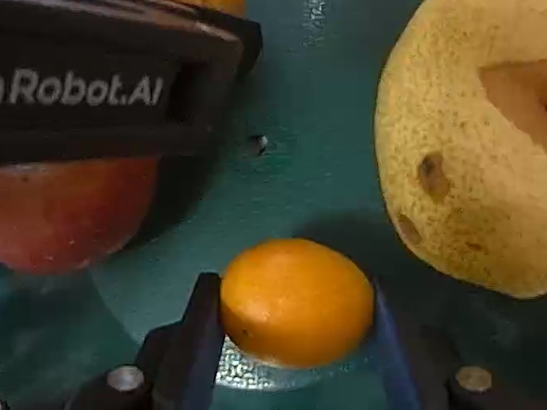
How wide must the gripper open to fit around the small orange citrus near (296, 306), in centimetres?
3.5 cm

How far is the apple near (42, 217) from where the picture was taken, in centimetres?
10.6 cm

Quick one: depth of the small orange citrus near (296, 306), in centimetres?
10.3 cm

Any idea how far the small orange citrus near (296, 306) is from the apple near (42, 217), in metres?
0.065 m

